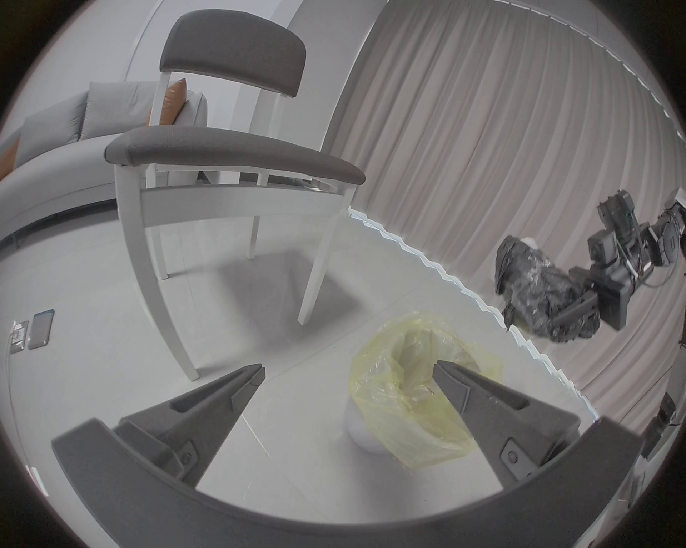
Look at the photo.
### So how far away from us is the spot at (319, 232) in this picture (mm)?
1144 mm

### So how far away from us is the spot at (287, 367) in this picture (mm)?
420 mm

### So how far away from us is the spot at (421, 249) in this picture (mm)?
1459 mm

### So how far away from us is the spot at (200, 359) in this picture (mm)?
343 mm

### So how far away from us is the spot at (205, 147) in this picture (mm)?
125 mm

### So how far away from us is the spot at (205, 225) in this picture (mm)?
771 mm

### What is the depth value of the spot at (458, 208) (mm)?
1171 mm

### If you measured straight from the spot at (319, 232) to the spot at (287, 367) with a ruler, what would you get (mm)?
880 mm

